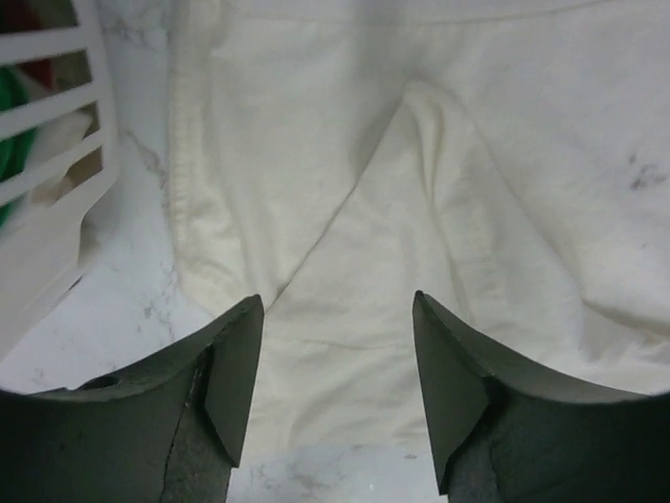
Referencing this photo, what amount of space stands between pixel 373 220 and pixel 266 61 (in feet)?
0.319

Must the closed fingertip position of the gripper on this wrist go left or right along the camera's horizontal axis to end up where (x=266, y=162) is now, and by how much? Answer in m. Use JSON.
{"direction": "left", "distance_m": 0.038}

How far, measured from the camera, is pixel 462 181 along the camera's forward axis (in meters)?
0.211

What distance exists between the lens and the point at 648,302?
232mm

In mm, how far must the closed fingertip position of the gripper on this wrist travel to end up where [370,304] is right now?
116

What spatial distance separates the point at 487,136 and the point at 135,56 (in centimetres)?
17.7

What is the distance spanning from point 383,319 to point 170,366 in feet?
0.643

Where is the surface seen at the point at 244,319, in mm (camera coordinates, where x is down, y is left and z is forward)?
(19, 28, 119)

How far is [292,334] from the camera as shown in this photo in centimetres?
28.8

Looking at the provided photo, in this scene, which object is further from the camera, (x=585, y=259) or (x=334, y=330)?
(x=334, y=330)

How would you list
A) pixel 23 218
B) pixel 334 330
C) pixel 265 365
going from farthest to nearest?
pixel 265 365 > pixel 334 330 > pixel 23 218

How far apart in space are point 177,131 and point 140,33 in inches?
1.88

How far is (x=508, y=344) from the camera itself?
264 mm

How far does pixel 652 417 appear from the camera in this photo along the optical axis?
0.038 meters

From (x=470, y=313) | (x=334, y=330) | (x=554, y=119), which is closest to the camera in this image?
(x=554, y=119)

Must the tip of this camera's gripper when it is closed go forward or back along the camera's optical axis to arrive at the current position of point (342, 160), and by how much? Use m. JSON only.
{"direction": "forward", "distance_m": 0.065}

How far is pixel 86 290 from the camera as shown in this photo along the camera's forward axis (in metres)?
0.296

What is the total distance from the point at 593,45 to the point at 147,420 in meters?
0.207

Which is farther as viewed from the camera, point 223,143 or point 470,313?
point 470,313

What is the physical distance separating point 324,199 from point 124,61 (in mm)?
122

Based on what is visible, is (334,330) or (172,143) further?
(334,330)

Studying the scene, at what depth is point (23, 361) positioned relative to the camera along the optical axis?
356mm

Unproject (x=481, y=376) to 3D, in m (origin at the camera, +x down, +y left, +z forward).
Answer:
(0.023, -0.026, 0.076)

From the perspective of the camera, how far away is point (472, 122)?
0.194 metres

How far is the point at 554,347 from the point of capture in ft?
0.852

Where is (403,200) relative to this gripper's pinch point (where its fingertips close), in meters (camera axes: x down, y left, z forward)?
(-0.047, -0.035, 0.072)

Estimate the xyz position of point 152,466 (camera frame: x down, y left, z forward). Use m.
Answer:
(0.034, 0.030, 0.066)
